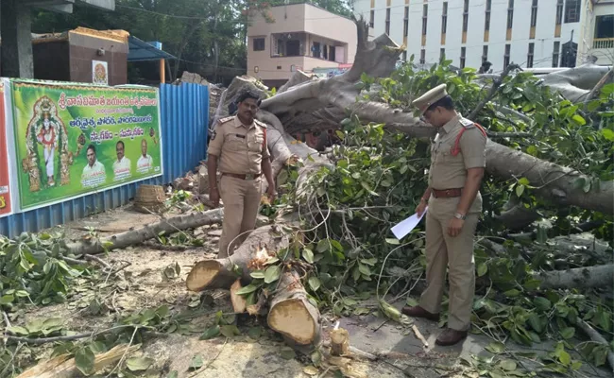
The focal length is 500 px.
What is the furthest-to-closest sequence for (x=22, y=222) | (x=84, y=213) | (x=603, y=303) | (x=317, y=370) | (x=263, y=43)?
1. (x=263, y=43)
2. (x=84, y=213)
3. (x=22, y=222)
4. (x=603, y=303)
5. (x=317, y=370)

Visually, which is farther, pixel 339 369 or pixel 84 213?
pixel 84 213

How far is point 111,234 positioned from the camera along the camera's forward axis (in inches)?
219

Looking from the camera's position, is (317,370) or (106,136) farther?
(106,136)

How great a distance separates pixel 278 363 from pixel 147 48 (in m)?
13.6

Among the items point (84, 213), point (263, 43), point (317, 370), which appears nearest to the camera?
point (317, 370)

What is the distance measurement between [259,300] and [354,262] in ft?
3.21

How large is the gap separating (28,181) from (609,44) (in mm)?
29422

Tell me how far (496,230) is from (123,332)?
301 centimetres

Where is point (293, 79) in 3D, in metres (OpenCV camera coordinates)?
(-0.26, -2.09, 9.50)

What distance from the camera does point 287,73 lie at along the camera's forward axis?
103 feet

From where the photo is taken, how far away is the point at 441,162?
3186mm

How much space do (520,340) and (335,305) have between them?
1.23 m

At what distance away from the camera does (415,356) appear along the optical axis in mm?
2992

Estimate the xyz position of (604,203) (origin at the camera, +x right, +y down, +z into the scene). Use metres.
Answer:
(1.93, 0.10, 3.21)

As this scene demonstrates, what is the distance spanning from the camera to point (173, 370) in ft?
9.05

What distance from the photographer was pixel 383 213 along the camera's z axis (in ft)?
13.8

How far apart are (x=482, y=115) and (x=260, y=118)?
15.4 feet

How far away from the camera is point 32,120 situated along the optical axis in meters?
5.25

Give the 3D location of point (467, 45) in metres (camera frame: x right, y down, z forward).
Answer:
(11.33, -10.13, 35.06)

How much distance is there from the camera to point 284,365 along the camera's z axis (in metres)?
2.81

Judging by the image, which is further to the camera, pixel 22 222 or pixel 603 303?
pixel 22 222

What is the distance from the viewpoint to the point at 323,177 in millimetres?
4344
